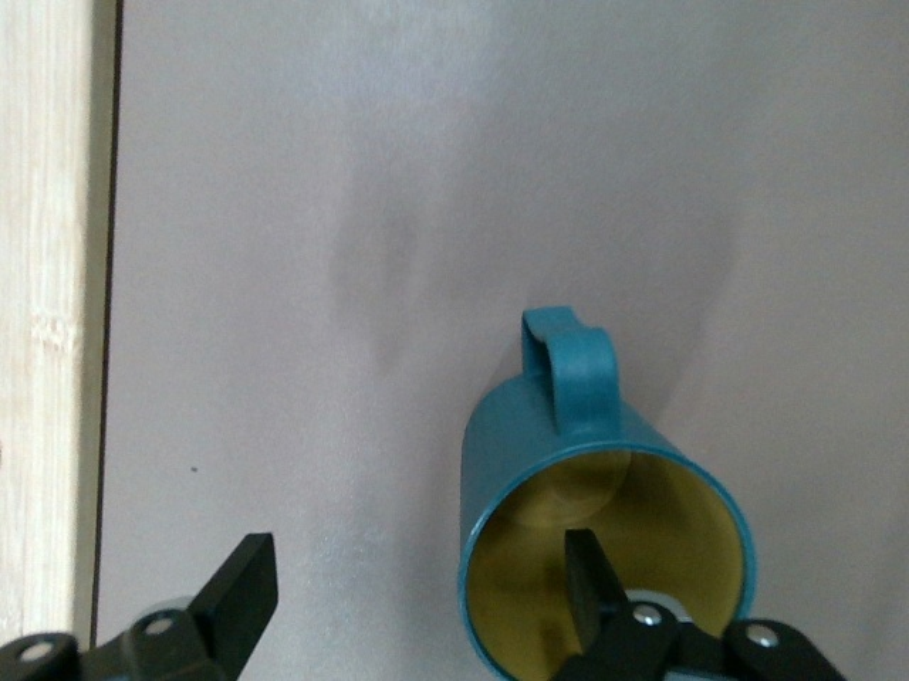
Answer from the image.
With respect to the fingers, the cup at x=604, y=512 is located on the right.
